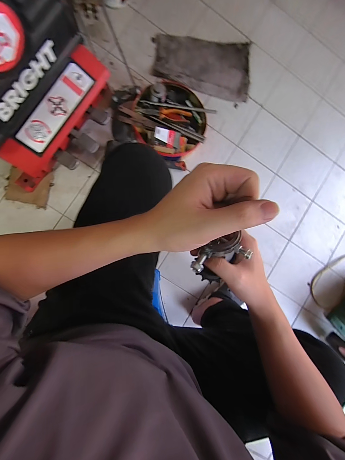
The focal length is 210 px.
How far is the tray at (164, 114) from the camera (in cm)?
76.4
